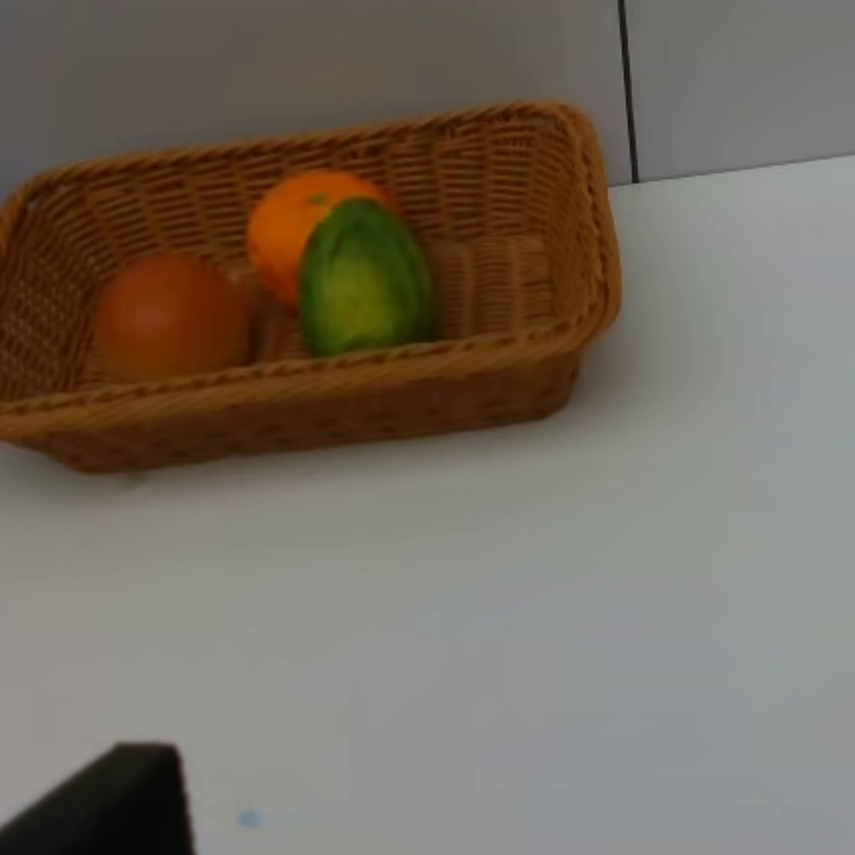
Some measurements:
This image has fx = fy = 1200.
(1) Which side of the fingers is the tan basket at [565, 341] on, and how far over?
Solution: 1.9 centimetres to the left.
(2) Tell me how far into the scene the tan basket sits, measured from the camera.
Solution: 49.8 centimetres.
